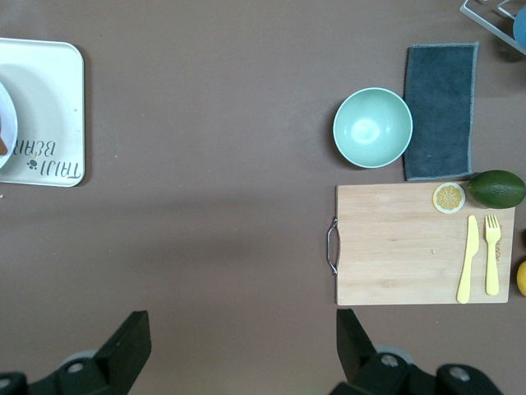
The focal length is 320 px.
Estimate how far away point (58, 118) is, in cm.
60.2
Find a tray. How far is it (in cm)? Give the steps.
Location: (41, 72)
Endpoints: (42, 41), (42, 184)
Apparent size = 184 − 41 = 143 px
True size ≈ 26.7 cm
Depth = focal length × true size / apparent size = 320 × 26.7 / 143 = 59.7 cm
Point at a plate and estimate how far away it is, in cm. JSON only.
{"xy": [8, 113], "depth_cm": 56.3}
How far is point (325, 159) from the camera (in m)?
0.597
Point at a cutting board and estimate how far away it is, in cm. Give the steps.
Location: (403, 248)
Endpoints: (425, 183), (425, 304)
Apparent size = 304 − 183 = 121 px
True size ≈ 23.7 cm
Depth = focal length × true size / apparent size = 320 × 23.7 / 121 = 62.7 cm
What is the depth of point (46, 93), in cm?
59.6
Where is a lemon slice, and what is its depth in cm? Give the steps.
Location: (449, 195)
Endpoints: (434, 205), (463, 190)
Apparent size = √((463 − 434)² + (205 − 190)²) = 33 px
True size ≈ 5.9 cm
Depth = focal length × true size / apparent size = 320 × 5.9 / 33 = 57.2 cm
